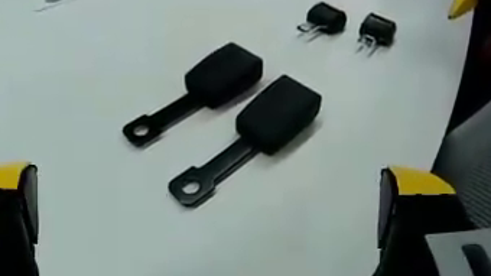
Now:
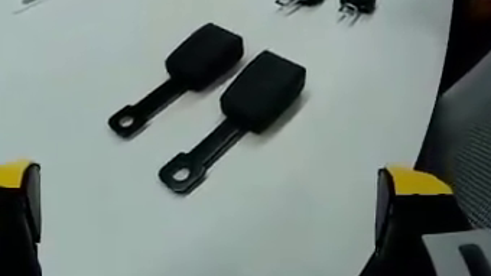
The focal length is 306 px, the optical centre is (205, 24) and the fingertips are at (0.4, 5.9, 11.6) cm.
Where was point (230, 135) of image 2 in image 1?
[242, 154]
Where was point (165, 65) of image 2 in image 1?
[184, 80]
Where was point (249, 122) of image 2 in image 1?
[261, 143]
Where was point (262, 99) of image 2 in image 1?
[276, 122]
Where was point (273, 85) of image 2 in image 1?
[289, 110]
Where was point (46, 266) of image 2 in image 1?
[44, 266]
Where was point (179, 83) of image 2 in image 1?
[197, 98]
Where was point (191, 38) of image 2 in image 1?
[212, 56]
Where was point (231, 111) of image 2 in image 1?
[245, 131]
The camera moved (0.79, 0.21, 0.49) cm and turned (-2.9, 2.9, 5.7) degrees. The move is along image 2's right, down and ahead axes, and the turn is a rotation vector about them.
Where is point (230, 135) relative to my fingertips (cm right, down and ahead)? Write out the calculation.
Same point in image 1: (242, 154)
Lens distortion: small
Corrected for the turn = (242, 154) rotated by (2.9, -2.9, -5.7) degrees = (237, 132)
Disparity in x = 237 - 230 = 7 px, too small to triangulate
Depth ≈ 24.1 cm
Right of the camera ≈ 2.0 cm
Down from the camera ≈ 9.1 cm
From the fingertips = (right, down, depth) - fingertips = (2.0, 9.1, 24.1) - (0.4, 5.9, 11.6) = (1.6, 3.2, 12.5) cm
Would closing now pinch that exact spot? no
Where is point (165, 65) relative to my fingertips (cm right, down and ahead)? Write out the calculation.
Same point in image 1: (184, 80)
Lens distortion: small
Corrected for the turn = (184, 80) rotated by (2.9, -2.9, -5.7) degrees = (174, 67)
Disparity in x = 174 - 165 = 9 px, too small to triangulate
Depth ≈ 30.1 cm
Right of the camera = (x - centre x) · depth / focal length = (165 - 205) · 30.1 / 306 = -3.9 cm
Down from the camera = (y - centre y) · depth / focal length = (65 - 24) · 30.1 / 306 = 4.0 cm
From the fingertips = (right, down, depth) - fingertips = (-3.9, 4.0, 30.1) - (0.4, 5.9, 11.6) = (-4.3, -1.9, 18.5) cm
Would closing now pinch that exact spot? no
